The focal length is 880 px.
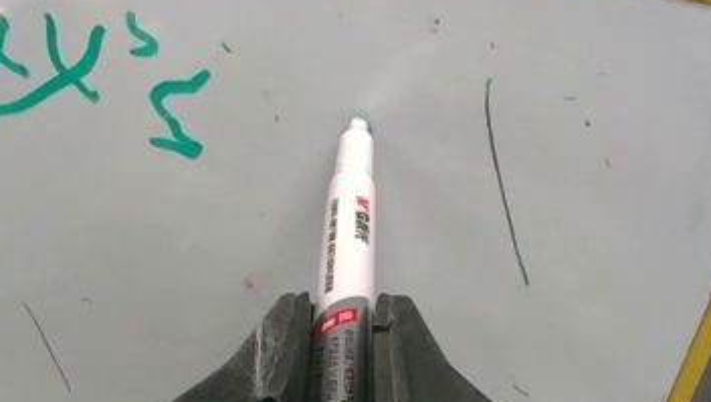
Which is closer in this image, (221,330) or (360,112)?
(360,112)

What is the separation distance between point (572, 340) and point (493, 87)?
2.80 inches

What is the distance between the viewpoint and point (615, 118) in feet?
0.64

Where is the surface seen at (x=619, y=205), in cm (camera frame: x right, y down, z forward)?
(6.2, 0.1, 20.3)

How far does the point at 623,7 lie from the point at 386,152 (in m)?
0.06

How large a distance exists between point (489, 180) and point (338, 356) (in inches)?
3.54

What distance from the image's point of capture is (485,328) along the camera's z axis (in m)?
0.23

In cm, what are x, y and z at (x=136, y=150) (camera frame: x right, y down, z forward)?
(-5.4, -1.2, 21.8)

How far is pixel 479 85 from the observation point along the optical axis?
196mm

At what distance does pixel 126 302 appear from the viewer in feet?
0.79

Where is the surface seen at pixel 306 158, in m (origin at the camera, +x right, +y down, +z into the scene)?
(-0.012, -0.010, 0.211)

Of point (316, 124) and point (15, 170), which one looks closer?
point (316, 124)

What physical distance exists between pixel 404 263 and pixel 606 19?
0.251 feet

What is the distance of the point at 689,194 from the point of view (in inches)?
7.86

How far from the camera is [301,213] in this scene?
218mm

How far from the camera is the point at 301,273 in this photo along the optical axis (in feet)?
0.74

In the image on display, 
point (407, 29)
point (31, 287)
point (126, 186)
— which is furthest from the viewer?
point (31, 287)

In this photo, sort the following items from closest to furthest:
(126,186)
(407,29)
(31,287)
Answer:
(407,29), (126,186), (31,287)

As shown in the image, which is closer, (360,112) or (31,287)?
(360,112)

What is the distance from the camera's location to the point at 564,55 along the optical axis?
190 mm

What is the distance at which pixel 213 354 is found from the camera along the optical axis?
0.24 metres

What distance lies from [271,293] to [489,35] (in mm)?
89

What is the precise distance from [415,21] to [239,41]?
4.1 centimetres
